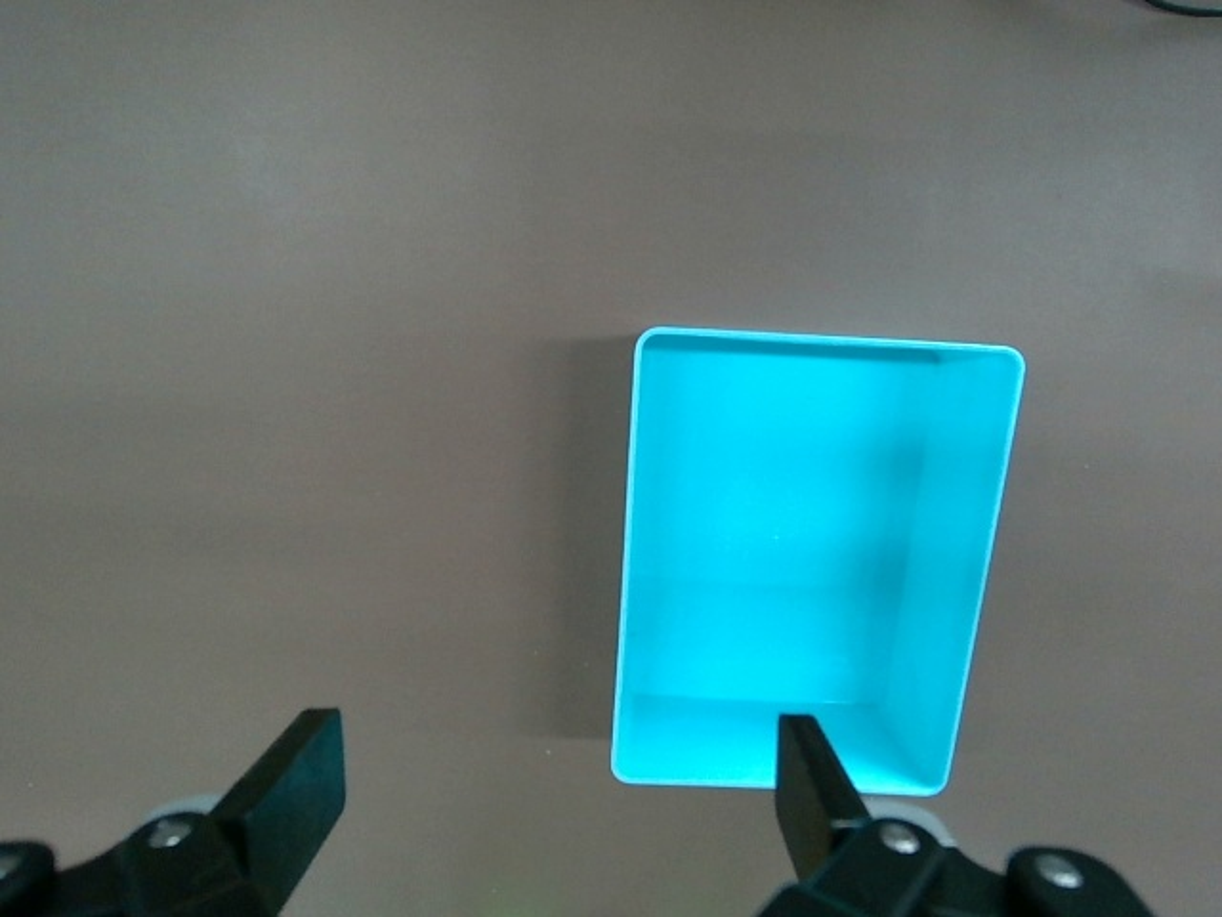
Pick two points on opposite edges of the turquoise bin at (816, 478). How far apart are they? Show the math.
Real size ≈ 25.7 cm
Edge pixels: (625, 553), (985, 574)
Size in pixels = √((985 - 625)² + (574 - 553)²) = 361 px
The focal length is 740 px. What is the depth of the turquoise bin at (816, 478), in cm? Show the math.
Depth = focal length × real size / size in pixels = 740 × 25.7 / 361 = 52.7 cm
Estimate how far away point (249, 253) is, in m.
0.54
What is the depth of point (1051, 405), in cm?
55.7
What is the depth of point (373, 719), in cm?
62.1
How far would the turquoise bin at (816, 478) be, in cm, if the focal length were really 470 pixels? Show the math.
Depth = focal length × real size / size in pixels = 470 × 25.7 / 361 = 33.5 cm
